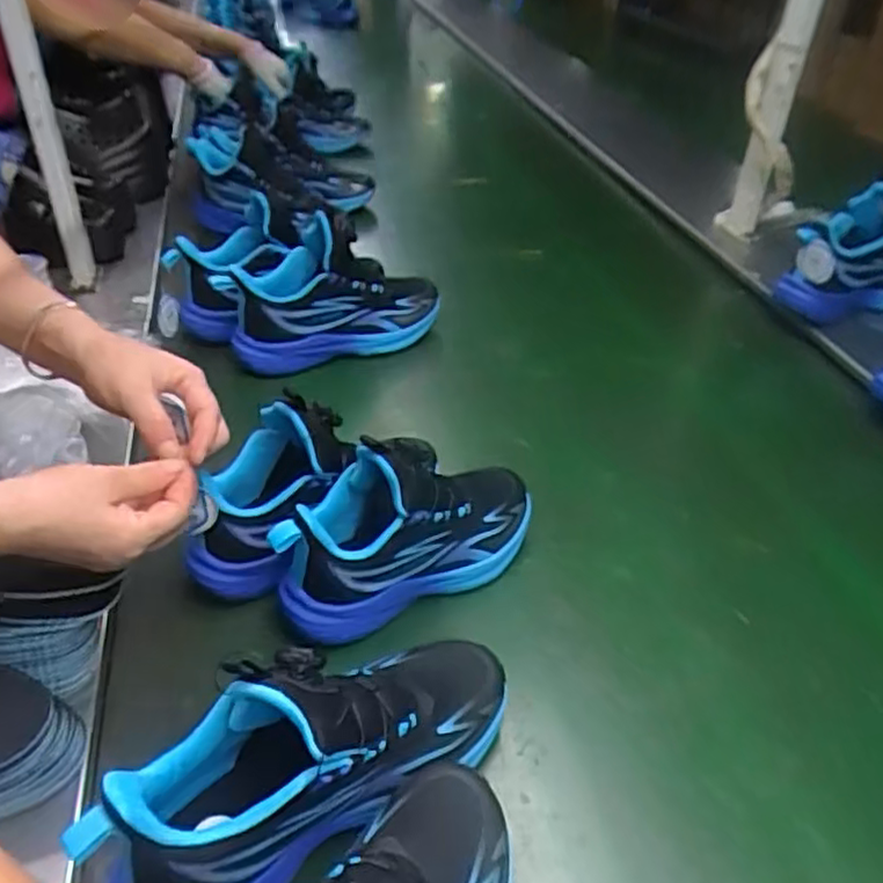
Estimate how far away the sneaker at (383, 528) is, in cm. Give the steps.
Opposite edges: (268, 538), (526, 538)
Physical size across the line of sight: about 19.8 cm
Size in the image = 526 - 268 = 258 px
Focal length: about 760 px
Distance = focal length * physical size / size in the image = 760 * 19.8 / 258 = 58.3 cm
